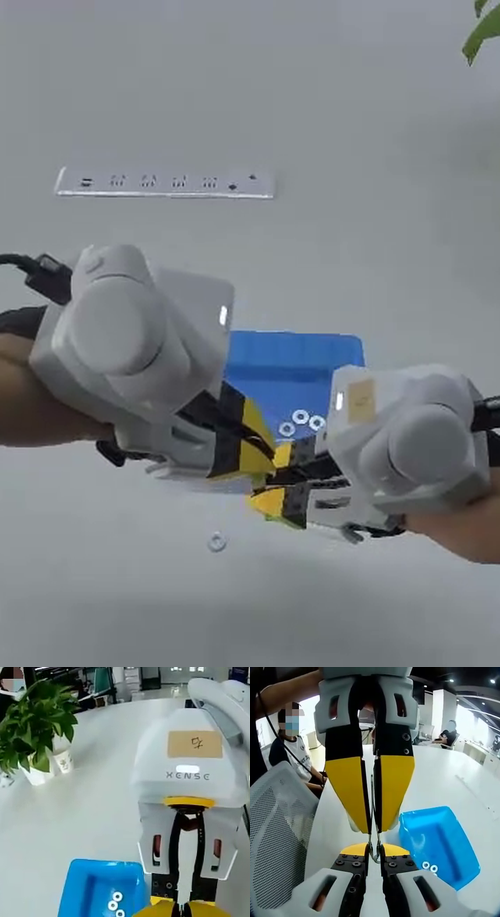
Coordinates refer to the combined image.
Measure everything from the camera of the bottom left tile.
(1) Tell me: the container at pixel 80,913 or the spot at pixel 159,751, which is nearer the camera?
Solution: the spot at pixel 159,751
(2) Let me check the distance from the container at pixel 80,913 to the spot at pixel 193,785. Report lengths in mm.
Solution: 276 mm
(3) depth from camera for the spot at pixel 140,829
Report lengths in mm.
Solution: 347 mm
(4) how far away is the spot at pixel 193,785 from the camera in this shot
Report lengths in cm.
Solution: 7.3 cm
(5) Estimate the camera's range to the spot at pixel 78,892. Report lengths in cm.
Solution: 25.5 cm
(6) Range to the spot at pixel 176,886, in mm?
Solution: 130 mm
